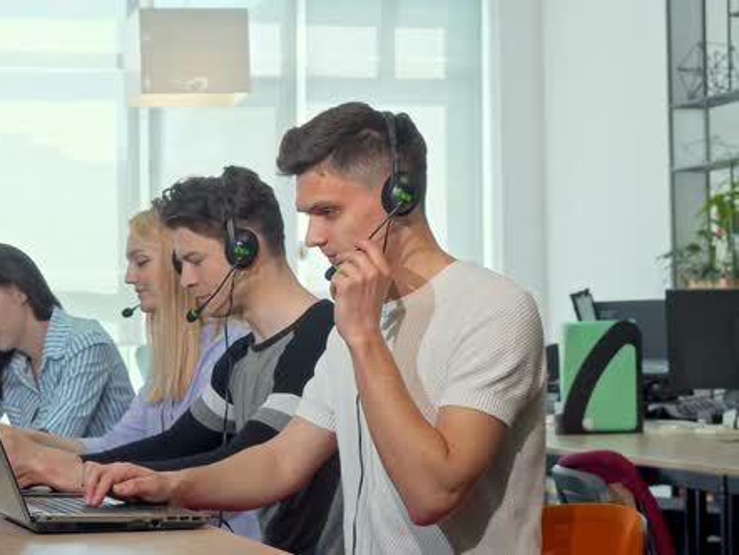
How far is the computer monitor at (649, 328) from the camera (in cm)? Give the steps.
Edges: (597, 318), (665, 318)
Physical size: about 26.5 cm
Apparent size = 665 - 597 = 68 px
Focal length: about 1390 px
Distance = focal length * physical size / apparent size = 1390 * 26.5 / 68 = 541.7 cm
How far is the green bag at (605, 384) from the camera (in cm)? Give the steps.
Edges: (600, 320), (600, 433)
Physical size: about 31.2 cm
Apparent size = 433 - 320 = 113 px
Distance = focal length * physical size / apparent size = 1390 * 31.2 / 113 = 383.8 cm
